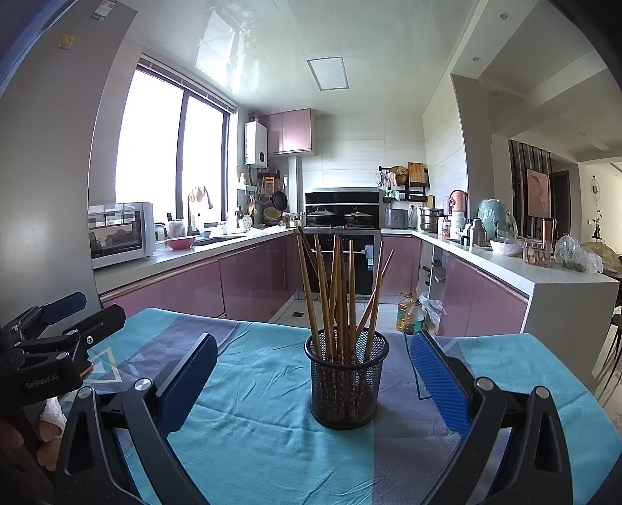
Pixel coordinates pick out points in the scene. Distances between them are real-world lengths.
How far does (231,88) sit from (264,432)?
102.46 inches

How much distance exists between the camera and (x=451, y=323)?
3.710 feet

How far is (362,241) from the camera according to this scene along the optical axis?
7.760 feet

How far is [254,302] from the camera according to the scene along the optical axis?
1.667m

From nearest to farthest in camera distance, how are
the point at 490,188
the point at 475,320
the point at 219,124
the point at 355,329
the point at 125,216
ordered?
the point at 355,329
the point at 125,216
the point at 475,320
the point at 490,188
the point at 219,124

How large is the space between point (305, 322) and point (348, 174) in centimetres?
183.3

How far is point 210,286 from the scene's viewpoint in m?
1.136

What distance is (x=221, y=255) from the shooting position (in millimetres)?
1228

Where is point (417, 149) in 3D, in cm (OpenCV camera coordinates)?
(130.9, -149.1, 250.4)

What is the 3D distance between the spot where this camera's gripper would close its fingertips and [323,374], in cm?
10.9

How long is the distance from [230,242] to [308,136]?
1.850 meters

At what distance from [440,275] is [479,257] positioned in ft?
2.636

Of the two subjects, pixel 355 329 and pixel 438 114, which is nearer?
pixel 355 329

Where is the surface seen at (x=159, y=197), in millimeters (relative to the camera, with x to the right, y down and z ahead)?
(-1127, -523, 1445)

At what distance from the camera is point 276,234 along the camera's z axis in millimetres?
2025

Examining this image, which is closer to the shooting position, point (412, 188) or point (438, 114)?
point (438, 114)

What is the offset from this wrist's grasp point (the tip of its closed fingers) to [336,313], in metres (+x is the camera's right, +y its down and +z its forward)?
(0.026, 0.015, 0.142)

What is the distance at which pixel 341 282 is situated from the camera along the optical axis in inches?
10.88

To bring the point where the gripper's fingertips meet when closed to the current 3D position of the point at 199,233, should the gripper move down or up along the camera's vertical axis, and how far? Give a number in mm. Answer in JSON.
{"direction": "up", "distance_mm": 298}

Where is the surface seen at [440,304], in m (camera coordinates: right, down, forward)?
(0.894, 0.251, 1.488)

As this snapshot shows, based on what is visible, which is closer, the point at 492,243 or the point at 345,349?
the point at 345,349

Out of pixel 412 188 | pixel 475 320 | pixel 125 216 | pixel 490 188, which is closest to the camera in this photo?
pixel 125 216

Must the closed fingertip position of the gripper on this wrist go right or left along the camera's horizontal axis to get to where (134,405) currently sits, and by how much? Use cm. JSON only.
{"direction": "left", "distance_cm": 5.7}

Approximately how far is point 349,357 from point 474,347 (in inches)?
10.57

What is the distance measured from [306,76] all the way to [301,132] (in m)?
0.835

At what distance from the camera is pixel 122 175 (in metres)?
1.058

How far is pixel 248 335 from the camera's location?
1.398 feet
